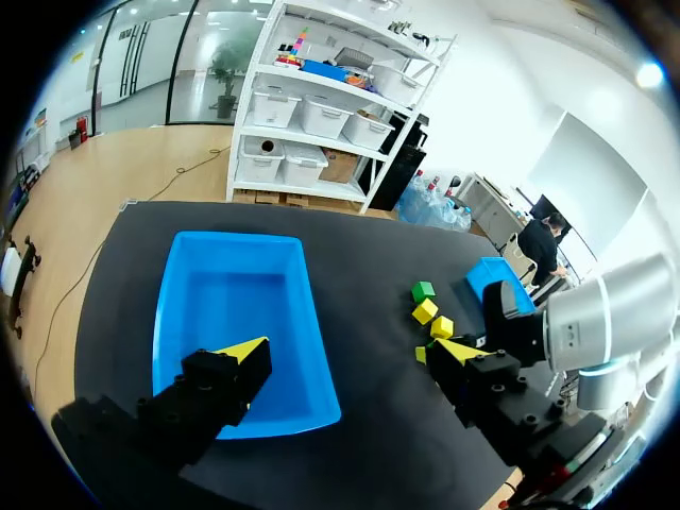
For this image, is the camera closer to pixel [303, 180] or not, when compared with pixel [339, 87]? True or false?

false

For this image, is the camera closer to pixel [295, 230] or not, when compared with pixel [253, 369]? True or false?

false

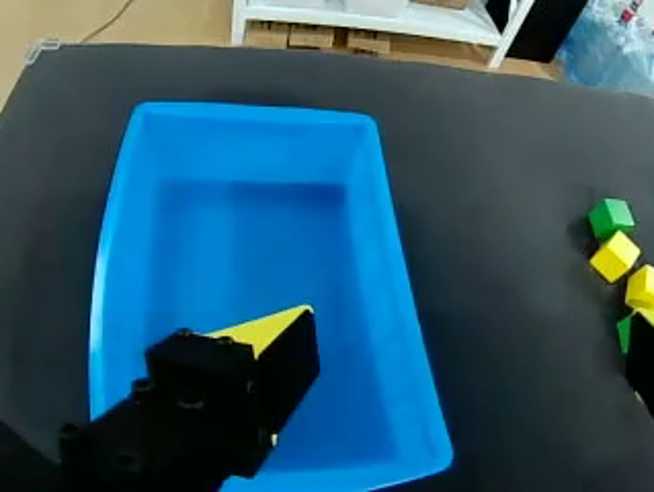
For this image, is the camera closer to pixel [415, 199] or not, when compared with pixel [359, 402]? True or false?

false

For this image, is the camera closer to pixel [454, 27] or not, when compared with pixel [460, 99]? True or false?

false

